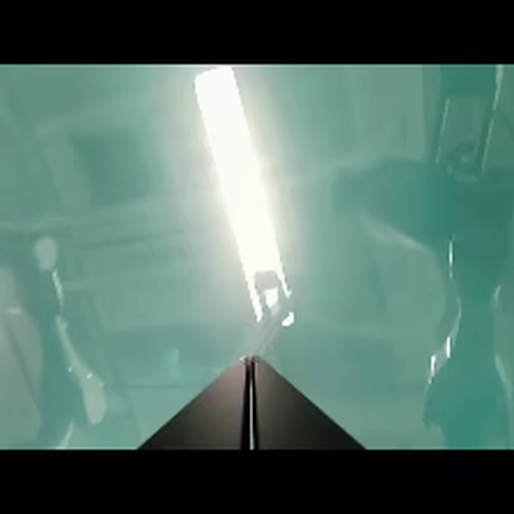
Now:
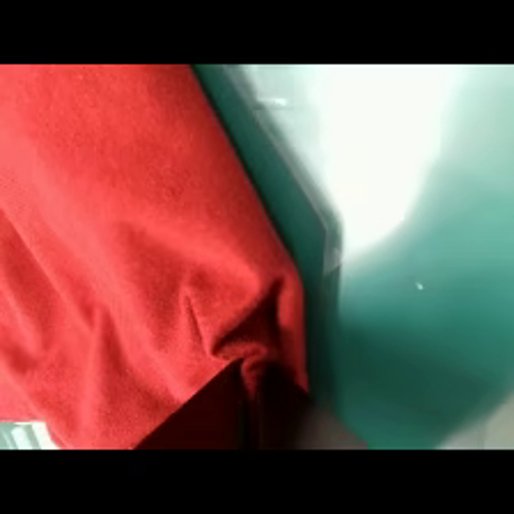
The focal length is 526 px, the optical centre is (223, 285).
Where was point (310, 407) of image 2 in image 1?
on the gripper
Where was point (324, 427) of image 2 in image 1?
on the gripper
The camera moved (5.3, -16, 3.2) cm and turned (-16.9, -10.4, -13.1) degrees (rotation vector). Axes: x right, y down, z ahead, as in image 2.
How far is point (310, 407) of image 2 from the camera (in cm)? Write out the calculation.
Same point in image 1: it moves with the camera, so can't triangulate
Depth by eye: about 14.9 cm
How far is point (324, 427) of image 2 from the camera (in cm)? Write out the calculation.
Same point in image 1: it moves with the camera, so can't triangulate
Depth by eye: about 13.6 cm
